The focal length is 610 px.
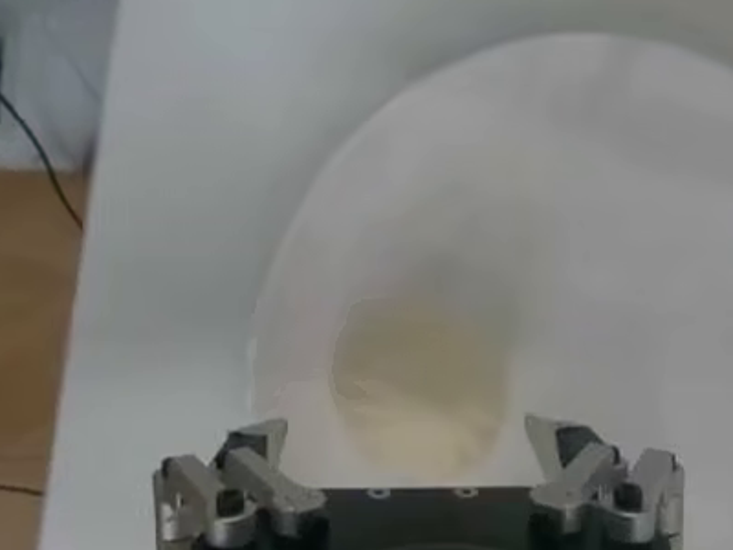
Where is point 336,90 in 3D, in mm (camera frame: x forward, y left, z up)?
(282, 14, 85)

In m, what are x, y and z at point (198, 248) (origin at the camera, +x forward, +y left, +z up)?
(0.280, 0.077, 0.012)

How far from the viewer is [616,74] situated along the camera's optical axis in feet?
0.890

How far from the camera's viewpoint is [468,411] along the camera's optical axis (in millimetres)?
287

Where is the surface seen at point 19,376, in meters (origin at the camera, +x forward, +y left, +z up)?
(1.021, 0.585, -0.172)

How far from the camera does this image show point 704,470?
11.85 inches

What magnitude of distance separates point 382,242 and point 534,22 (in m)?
0.128

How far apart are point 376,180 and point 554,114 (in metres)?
0.087

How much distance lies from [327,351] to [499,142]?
12.3 cm

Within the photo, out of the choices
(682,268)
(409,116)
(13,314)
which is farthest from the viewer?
(13,314)

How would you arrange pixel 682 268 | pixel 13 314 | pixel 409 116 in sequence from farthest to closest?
1. pixel 13 314
2. pixel 682 268
3. pixel 409 116

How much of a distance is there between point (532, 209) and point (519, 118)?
0.139 feet

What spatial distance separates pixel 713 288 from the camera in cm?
29.4

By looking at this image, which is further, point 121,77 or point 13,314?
point 13,314

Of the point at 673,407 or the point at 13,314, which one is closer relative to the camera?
the point at 673,407

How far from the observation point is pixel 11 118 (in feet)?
2.551

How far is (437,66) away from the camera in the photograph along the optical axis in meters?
0.285

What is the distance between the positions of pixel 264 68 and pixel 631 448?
0.255 meters

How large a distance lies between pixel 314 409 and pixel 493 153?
0.143m

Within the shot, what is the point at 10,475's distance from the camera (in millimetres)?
1025

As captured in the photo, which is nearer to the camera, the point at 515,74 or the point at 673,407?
the point at 515,74

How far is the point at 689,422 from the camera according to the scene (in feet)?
0.980

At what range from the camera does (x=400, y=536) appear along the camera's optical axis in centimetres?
14.3
